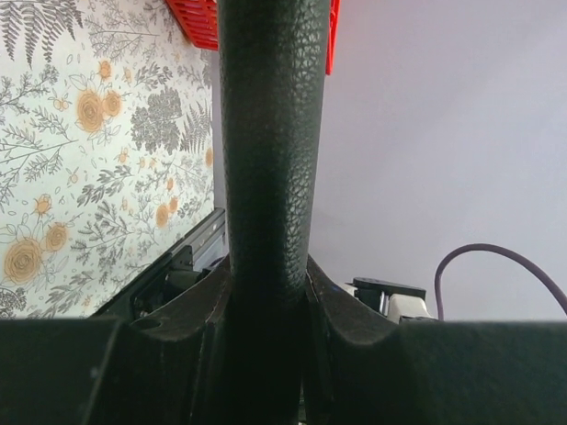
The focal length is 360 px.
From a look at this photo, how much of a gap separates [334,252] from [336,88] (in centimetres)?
37.2

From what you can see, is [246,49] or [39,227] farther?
[39,227]

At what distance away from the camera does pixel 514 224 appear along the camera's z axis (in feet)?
2.540

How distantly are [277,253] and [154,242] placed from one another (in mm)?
520

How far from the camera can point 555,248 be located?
2.549 ft

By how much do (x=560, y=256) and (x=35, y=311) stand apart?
3.104ft

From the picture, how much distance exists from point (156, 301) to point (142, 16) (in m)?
0.416

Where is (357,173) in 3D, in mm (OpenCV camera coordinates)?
(162, -86, 792)

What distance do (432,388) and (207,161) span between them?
74.2 cm

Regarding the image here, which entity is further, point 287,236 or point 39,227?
point 39,227

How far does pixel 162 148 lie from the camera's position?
0.556 metres

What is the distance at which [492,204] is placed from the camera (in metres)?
0.767

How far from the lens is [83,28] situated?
36.7 centimetres

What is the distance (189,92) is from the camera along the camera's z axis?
631 millimetres

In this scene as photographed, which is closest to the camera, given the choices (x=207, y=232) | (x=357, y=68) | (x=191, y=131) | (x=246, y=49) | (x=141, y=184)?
(x=246, y=49)

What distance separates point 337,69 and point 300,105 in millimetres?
703

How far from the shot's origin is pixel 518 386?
0.101ft

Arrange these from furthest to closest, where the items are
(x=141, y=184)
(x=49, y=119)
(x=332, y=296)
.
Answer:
(x=141, y=184) > (x=49, y=119) > (x=332, y=296)

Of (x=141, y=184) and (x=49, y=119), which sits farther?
(x=141, y=184)

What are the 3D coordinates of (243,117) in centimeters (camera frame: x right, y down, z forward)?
(-0.8, -1.9, 7.3)

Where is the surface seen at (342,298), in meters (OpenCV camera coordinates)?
(0.015, 0.022, 0.092)

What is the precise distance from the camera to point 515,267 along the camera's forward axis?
80.7 cm

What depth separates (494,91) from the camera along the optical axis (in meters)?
0.692
